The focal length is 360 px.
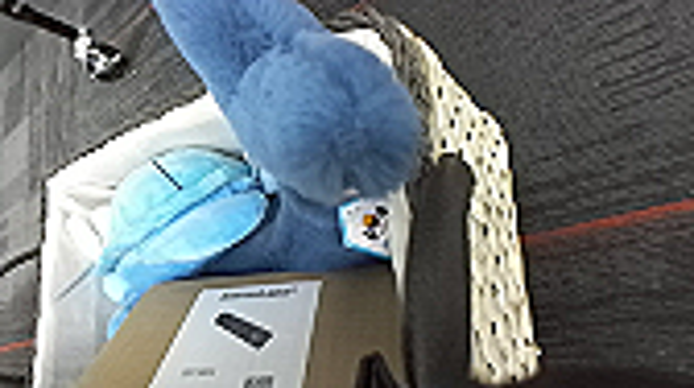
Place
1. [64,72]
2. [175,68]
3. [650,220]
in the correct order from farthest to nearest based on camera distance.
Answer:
1. [64,72]
2. [175,68]
3. [650,220]

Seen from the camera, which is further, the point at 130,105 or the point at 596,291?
the point at 130,105

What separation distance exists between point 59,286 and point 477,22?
481mm

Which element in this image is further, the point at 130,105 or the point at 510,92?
the point at 130,105

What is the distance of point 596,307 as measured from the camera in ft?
0.938

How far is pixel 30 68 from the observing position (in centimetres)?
113.4

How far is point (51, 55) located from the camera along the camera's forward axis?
1046 millimetres

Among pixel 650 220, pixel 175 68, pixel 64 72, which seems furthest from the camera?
pixel 64 72

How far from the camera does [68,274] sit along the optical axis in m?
0.342

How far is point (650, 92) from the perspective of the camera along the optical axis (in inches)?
11.11

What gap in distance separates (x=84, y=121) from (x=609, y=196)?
3.357 ft

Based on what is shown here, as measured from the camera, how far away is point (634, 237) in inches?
10.95

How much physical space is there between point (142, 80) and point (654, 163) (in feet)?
2.662

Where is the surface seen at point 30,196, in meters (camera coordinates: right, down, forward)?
(-0.854, -0.003, 1.000)

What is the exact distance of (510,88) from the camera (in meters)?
0.341

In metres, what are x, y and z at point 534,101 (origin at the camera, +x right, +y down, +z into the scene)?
(0.181, -0.088, 0.328)

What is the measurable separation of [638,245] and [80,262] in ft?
1.606

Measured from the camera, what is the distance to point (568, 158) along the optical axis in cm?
30.9

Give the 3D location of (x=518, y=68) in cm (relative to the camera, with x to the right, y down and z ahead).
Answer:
(17.1, -12.2, 33.9)

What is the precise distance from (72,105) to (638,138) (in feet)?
3.712

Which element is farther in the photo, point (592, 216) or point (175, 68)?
point (175, 68)

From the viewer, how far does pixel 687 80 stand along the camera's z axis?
27.1 cm

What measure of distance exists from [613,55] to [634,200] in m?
0.122
